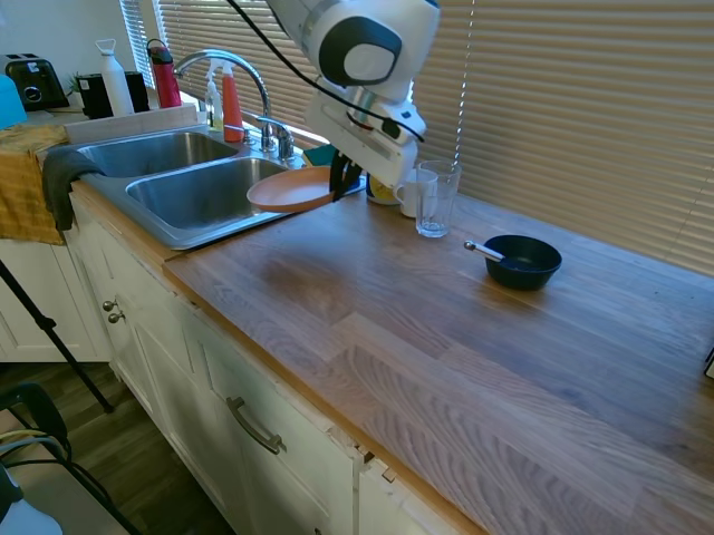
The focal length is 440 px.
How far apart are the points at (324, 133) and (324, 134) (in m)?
0.002
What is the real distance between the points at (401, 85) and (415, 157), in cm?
10.9
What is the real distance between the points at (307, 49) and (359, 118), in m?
0.125
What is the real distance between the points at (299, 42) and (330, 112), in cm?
14.2
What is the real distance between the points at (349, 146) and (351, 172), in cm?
4.4
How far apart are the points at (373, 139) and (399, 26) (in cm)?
16.7
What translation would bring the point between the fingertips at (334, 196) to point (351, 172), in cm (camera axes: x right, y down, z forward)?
3.2, -3.1, -6.0
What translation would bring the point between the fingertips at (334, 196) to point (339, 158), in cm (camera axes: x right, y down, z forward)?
1.2, -5.3, -5.6
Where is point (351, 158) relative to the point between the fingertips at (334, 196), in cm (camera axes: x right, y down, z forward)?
3.3, -5.0, -7.1
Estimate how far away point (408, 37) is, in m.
0.550
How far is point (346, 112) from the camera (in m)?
0.670
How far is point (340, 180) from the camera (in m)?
0.741
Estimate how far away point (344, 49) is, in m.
0.506
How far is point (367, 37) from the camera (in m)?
0.505
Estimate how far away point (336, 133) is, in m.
0.697
